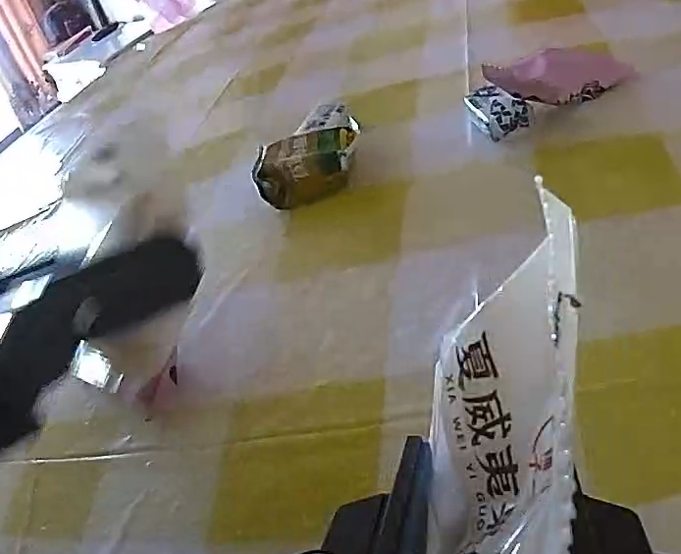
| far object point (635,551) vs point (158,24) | Point (158,24). |
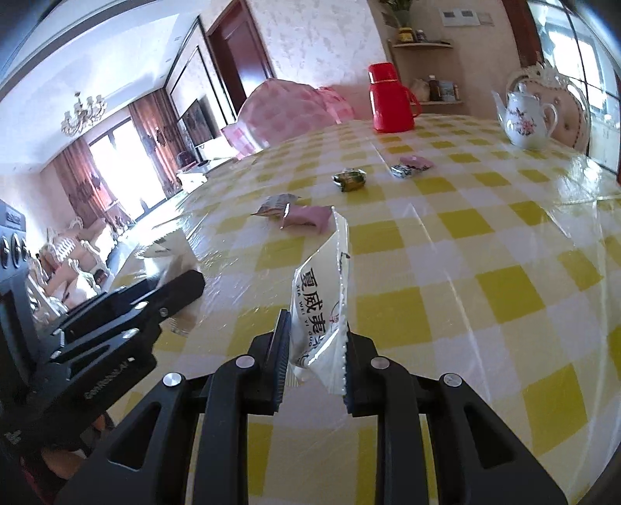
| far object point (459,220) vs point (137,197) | Point (137,197). |
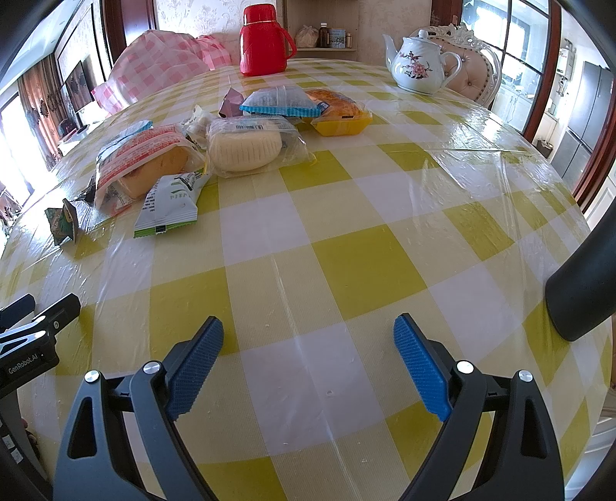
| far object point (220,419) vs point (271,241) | Point (271,241). |
